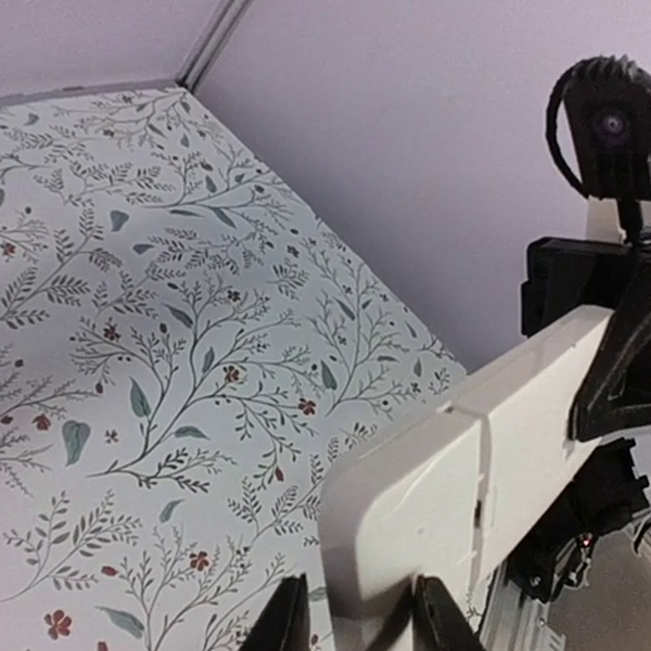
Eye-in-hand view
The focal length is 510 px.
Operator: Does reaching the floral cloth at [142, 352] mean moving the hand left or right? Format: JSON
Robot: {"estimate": "left"}
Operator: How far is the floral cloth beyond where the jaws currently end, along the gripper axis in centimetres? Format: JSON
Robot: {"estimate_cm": 26.9}
